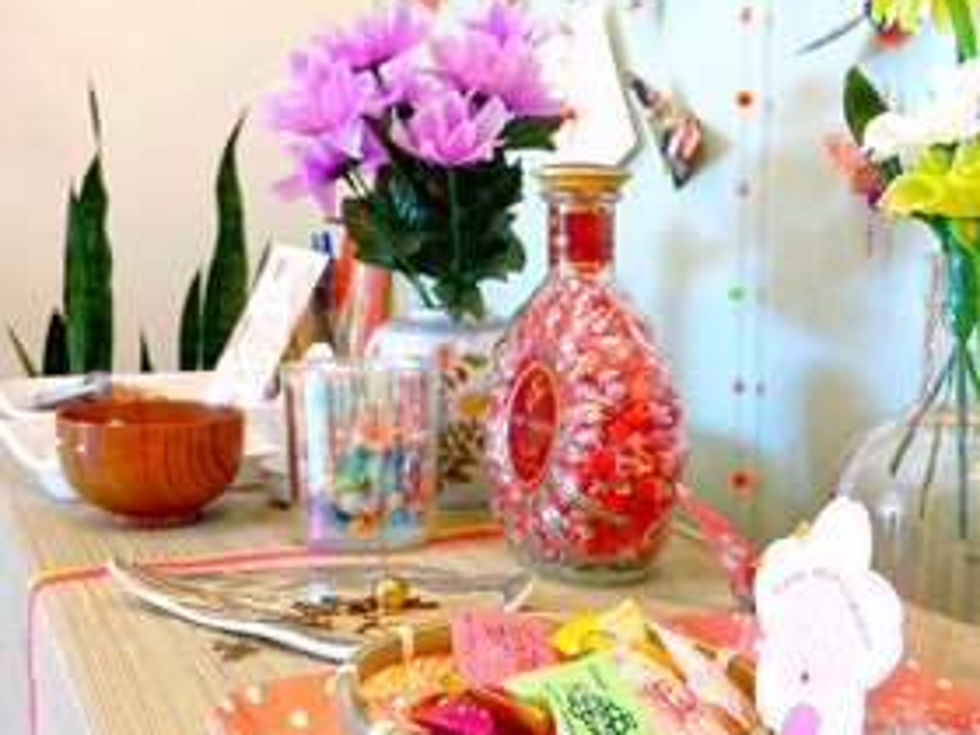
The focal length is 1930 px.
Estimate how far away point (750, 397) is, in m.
1.44
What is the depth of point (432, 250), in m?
1.38
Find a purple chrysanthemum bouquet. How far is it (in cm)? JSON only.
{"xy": [418, 138], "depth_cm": 131.3}
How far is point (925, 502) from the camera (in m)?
0.86
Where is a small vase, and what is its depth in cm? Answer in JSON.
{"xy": [974, 547], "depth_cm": 84.7}
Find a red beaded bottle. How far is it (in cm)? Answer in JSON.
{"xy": [582, 404], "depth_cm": 116.0}
